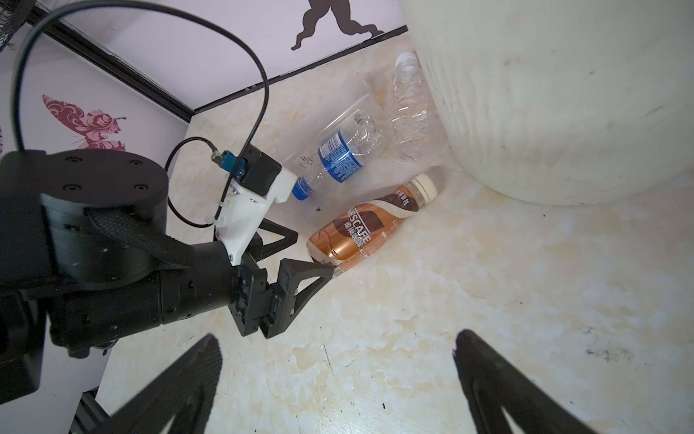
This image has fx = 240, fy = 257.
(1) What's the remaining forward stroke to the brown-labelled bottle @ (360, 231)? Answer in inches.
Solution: 6.7 in
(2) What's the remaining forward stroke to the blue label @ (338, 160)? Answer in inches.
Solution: 10.2 in
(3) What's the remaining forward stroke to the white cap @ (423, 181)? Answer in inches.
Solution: 8.1 in
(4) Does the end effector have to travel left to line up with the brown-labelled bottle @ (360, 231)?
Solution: no
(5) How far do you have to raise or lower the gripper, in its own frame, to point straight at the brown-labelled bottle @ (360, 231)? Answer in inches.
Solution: 2.3 in down
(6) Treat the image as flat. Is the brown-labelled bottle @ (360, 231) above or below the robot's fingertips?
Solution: above
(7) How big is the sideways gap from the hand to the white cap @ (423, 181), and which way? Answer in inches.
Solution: 4.1 in to the right
